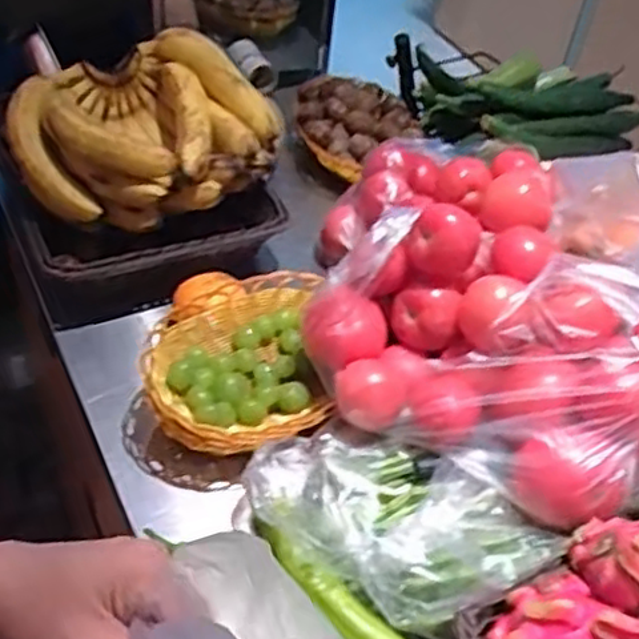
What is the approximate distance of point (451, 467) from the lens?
0.725m

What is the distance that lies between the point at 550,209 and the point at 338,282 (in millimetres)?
283

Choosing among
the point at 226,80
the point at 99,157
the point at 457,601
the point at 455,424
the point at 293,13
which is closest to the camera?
the point at 457,601

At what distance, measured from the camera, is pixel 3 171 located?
1035mm

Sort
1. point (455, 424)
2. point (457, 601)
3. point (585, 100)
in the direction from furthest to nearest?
point (585, 100) → point (455, 424) → point (457, 601)

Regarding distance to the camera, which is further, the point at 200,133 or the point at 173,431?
the point at 200,133

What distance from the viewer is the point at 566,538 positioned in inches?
27.09

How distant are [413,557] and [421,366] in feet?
0.603

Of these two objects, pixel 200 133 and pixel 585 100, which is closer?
pixel 200 133

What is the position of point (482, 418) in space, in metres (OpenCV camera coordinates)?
(0.141, 0.086, 0.723)

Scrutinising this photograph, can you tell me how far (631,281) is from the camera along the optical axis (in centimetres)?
73.0

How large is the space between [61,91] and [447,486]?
56.7cm

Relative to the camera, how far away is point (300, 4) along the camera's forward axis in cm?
144.4

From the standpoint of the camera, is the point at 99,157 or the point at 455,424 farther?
the point at 99,157

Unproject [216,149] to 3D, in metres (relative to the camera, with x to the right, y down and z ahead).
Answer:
(-0.111, -0.182, 0.902)

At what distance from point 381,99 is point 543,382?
0.660m

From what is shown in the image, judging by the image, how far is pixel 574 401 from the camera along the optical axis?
692 mm

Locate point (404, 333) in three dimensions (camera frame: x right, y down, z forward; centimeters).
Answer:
(8.0, 1.3, 79.3)

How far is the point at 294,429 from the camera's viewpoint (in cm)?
78.8

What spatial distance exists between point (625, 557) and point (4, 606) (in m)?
0.442

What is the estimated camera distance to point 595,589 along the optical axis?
0.618 m

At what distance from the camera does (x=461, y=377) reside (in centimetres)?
73.3

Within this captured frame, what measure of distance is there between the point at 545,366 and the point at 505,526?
13.9cm
